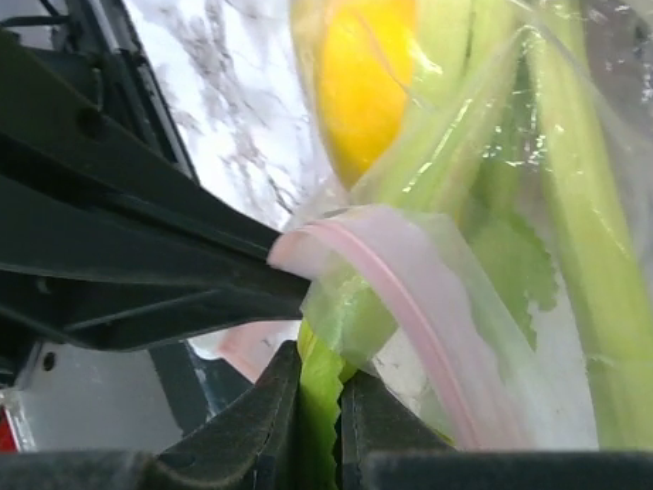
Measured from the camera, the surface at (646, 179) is 21 centimeters away.
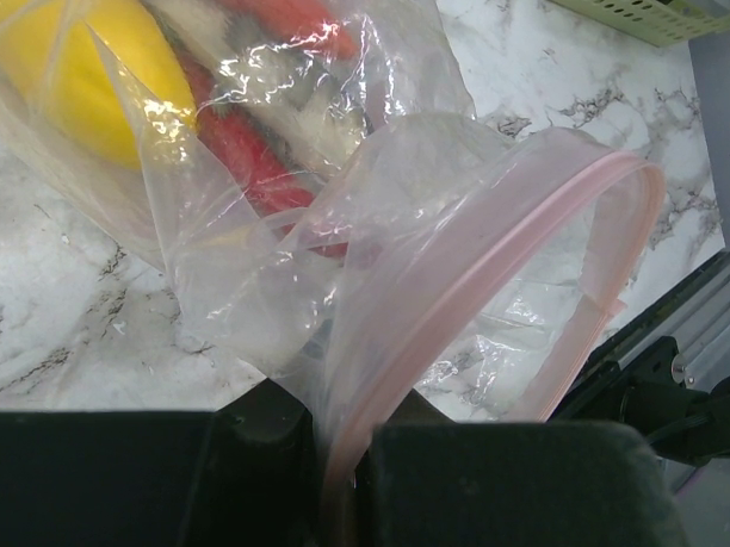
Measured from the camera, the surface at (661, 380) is 46 centimeters away.
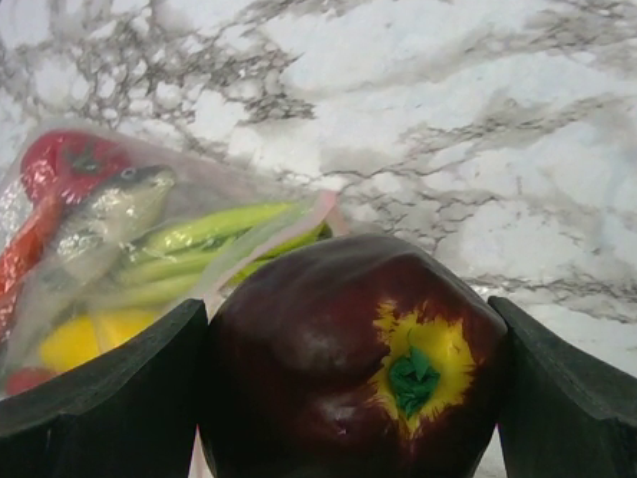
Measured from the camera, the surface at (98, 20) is 60 centimeters away.
